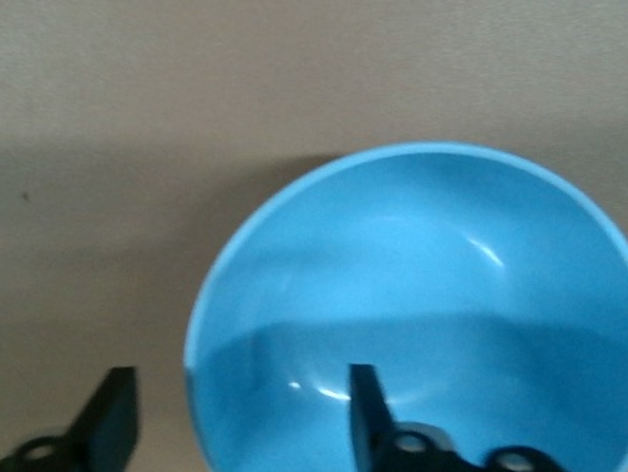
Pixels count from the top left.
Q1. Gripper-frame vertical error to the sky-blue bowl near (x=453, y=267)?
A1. It's 3 cm up.

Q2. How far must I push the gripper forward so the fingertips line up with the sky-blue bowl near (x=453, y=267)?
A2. Estimated 3 cm.

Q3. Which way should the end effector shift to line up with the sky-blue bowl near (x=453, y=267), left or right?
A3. Right.

